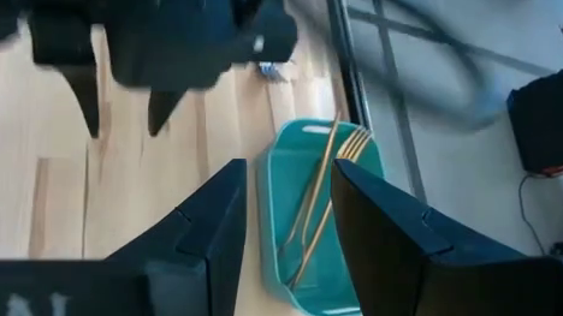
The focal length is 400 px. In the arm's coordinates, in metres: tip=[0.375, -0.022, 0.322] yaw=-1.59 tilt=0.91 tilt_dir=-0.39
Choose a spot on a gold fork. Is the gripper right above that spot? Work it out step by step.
Gold fork: at (353, 147)
Spot straight below the gripper: (128, 272)
Gap right in the picture ≈ 0.237 m
Gap up in the picture ≈ 0.147 m
Picture right, in the arm's axes = (cos(yaw), sin(yaw)) = (cos(-1.59), sin(-1.59)) = (-0.019, -1.000)
Picture up, in the arm's axes = (-sin(yaw), cos(yaw)) = (1.000, -0.019)
Move = gap right × picture right + gap up × picture up = 0.237 × (-0.019, -1.000) + 0.147 × (1.000, -0.019) = (0.142, -0.240) m
Target = tip + move = (0.375, -0.022) + (0.142, -0.240) = (0.517, -0.262) m
Distance to move = √(0.142² + (-0.240)²) = 0.279 m
Lined up (within 0.02 m)? 0.279 ≥ 0.02, so no
